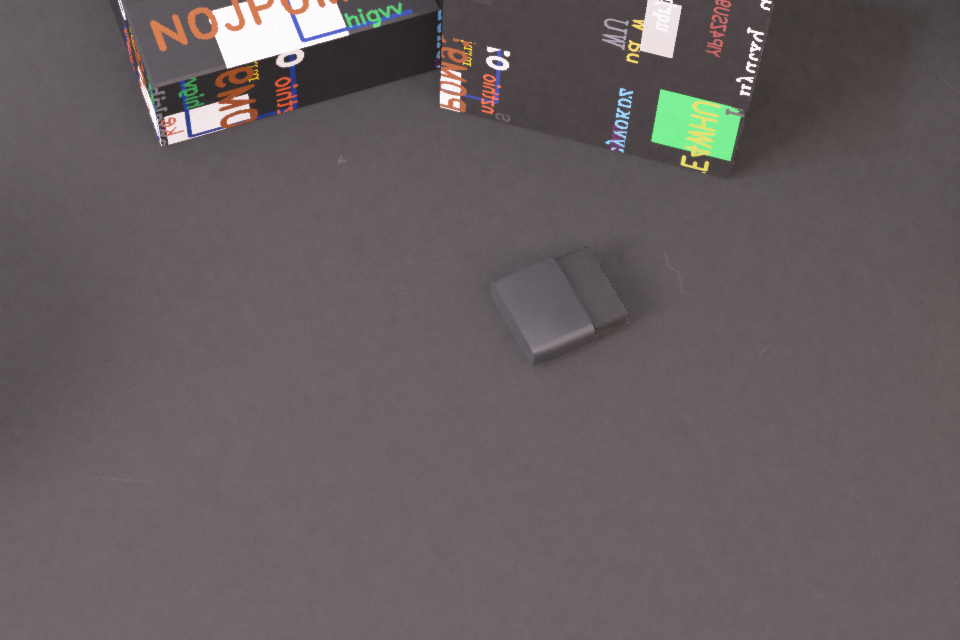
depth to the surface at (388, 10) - 25.1 inches
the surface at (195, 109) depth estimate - 25.1 inches
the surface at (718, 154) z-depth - 25.2 inches
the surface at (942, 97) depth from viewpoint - 26.3 inches
